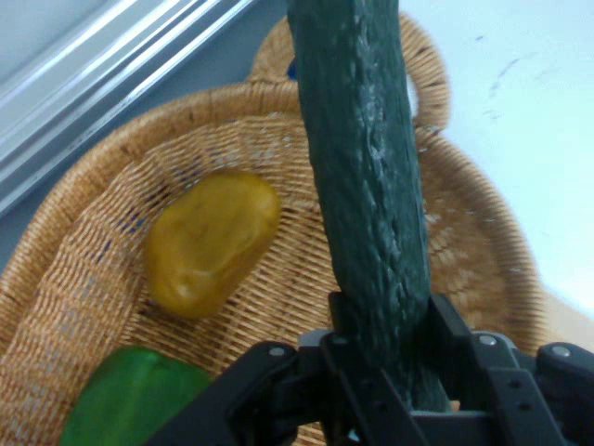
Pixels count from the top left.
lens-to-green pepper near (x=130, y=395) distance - 27 cm
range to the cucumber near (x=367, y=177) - 15 cm
